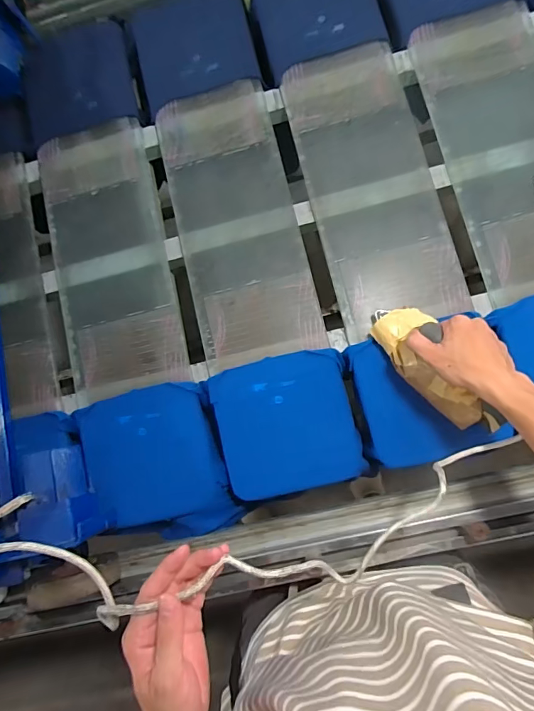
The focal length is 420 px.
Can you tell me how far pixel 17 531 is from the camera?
0.58 metres

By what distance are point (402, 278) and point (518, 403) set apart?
28.8 cm

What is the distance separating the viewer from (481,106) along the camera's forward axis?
26.36 inches

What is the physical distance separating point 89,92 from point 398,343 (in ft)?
2.40

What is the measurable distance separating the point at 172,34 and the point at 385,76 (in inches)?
16.16

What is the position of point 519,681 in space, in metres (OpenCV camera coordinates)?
(0.183, 0.236, 0.303)

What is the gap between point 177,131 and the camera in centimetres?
74.4

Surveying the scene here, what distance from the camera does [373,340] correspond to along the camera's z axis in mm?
649

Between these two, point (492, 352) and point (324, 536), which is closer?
point (492, 352)

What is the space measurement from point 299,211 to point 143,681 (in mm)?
647

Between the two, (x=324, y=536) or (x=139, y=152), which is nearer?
(x=324, y=536)

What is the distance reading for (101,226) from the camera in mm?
744

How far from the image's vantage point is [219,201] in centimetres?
71.2

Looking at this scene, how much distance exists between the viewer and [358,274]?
26.52 inches

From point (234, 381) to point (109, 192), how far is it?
0.41 metres

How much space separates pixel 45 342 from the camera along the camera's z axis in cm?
73.0

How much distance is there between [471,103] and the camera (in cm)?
66.8

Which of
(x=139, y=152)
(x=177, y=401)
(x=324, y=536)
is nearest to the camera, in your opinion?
(x=324, y=536)

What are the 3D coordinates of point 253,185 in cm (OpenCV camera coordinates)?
(-2.3, -28.8, 70.9)

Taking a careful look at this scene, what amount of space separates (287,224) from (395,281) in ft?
0.66

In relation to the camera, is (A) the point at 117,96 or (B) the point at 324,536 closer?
(B) the point at 324,536

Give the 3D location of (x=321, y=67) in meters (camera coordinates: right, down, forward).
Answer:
(0.095, -0.506, 0.736)

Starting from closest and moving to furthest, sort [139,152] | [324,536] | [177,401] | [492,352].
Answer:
[492,352], [324,536], [177,401], [139,152]
